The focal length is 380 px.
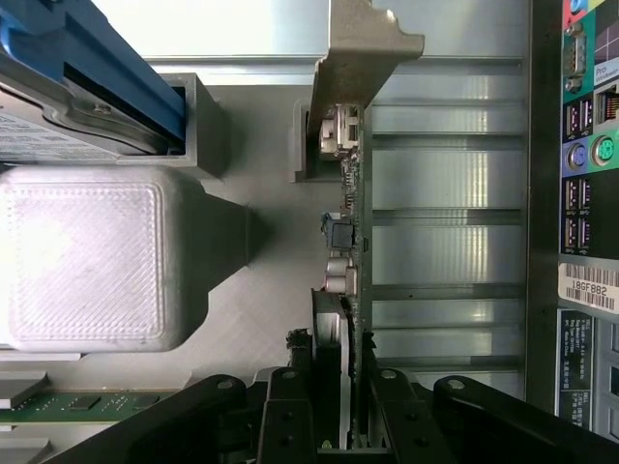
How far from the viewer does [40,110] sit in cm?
9.4

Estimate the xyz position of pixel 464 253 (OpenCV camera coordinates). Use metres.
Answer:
(0.083, 0.009, 0.202)

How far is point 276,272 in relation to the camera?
0.196m

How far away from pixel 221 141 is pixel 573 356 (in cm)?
20.5

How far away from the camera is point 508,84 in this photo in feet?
0.648

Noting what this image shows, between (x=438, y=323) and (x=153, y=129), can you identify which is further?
(x=438, y=323)

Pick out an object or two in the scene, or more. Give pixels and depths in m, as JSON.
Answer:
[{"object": "gpu", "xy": [348, 262], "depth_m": 0.144}]

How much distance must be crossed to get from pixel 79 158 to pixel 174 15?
0.093m

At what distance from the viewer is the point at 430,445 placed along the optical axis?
7.4 cm

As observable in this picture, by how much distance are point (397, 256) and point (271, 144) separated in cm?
8.8

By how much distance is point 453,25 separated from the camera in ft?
0.643

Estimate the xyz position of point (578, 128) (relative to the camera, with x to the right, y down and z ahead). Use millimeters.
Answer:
(123, -50, 171)

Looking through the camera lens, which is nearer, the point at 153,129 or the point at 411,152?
the point at 153,129

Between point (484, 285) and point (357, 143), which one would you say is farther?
point (484, 285)

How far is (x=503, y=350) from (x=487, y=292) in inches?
1.30

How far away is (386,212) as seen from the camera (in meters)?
0.201

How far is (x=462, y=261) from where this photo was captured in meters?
0.202

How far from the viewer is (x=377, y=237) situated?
0.662ft
